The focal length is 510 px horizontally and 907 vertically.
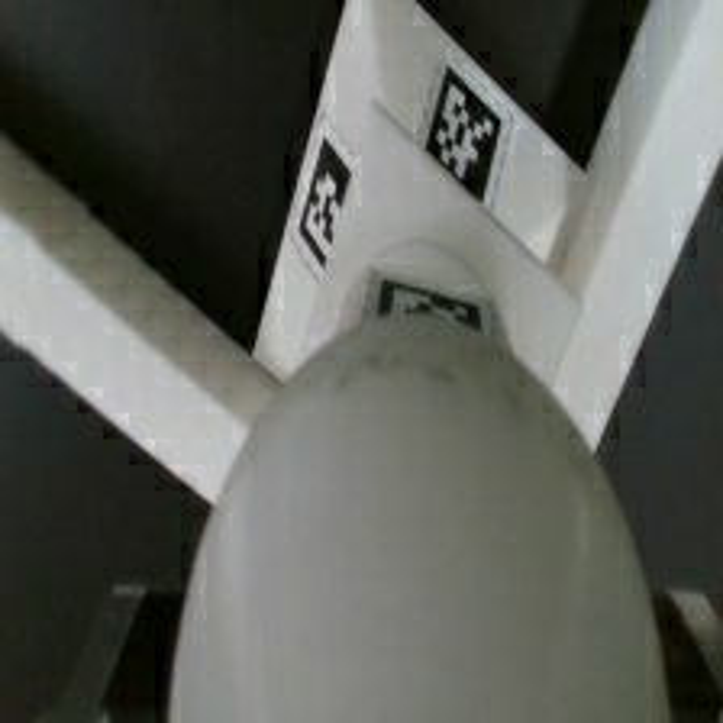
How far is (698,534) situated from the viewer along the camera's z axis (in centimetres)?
19.8

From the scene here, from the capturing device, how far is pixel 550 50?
167 millimetres

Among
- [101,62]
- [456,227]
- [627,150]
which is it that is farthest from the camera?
[101,62]

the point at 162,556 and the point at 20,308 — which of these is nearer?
the point at 20,308

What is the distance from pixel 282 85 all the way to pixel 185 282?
0.178ft

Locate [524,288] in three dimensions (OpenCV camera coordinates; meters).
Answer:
(0.036, -0.009, 0.118)

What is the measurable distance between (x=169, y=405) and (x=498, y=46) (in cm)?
12.5

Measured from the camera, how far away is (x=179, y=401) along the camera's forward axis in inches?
6.38

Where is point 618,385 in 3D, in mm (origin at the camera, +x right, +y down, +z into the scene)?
(76, 5, 156)

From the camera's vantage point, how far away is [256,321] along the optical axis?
188mm

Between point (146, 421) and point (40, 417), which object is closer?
point (146, 421)

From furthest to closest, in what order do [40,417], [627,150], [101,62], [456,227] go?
1. [40,417]
2. [101,62]
3. [627,150]
4. [456,227]

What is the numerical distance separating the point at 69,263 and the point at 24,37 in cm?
5.3

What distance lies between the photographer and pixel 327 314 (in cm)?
12.2

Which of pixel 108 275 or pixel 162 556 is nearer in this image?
pixel 108 275

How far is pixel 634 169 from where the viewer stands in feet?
0.475

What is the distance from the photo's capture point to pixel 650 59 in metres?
0.154

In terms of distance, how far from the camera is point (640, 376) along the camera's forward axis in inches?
7.37

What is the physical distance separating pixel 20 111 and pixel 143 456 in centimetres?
8.1

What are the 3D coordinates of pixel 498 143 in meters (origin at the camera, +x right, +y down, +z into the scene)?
(0.041, -0.037, 0.159)

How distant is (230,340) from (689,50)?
5.90 inches

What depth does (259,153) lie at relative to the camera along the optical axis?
17.7 centimetres
